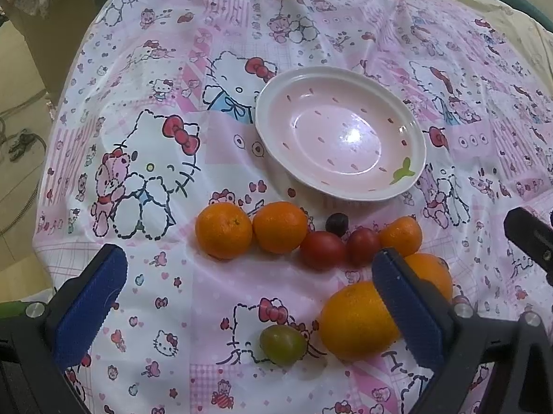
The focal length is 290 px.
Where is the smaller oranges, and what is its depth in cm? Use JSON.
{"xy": [223, 230], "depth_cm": 20.7}
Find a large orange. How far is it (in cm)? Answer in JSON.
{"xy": [357, 322], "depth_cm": 16.2}
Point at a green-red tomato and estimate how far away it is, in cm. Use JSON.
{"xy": [283, 344], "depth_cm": 16.6}
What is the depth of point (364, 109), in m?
0.347
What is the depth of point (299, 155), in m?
0.296
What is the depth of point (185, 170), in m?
0.255
